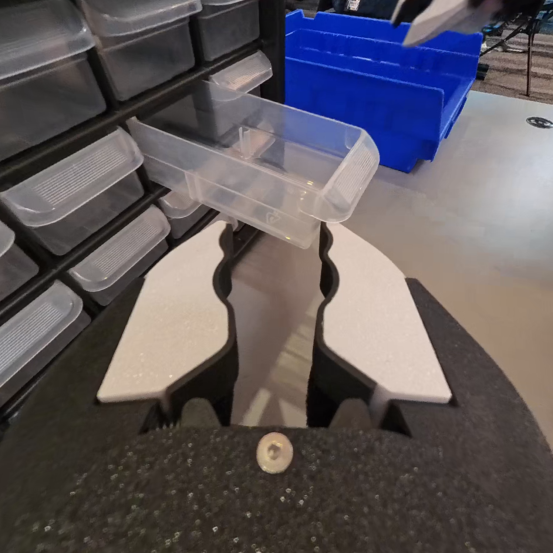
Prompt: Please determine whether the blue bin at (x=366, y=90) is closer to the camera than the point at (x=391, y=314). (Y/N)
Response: N

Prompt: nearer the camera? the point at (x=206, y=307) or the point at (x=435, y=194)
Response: the point at (x=206, y=307)

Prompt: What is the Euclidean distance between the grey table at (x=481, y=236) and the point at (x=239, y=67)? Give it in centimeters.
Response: 27 centimeters

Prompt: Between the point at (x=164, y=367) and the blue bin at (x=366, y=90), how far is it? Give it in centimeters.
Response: 34 centimeters

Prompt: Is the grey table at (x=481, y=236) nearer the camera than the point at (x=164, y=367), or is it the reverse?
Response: the point at (x=164, y=367)

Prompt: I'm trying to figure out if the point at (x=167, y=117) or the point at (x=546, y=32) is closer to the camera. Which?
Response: the point at (x=167, y=117)

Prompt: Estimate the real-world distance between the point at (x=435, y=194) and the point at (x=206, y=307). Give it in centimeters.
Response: 33 centimeters

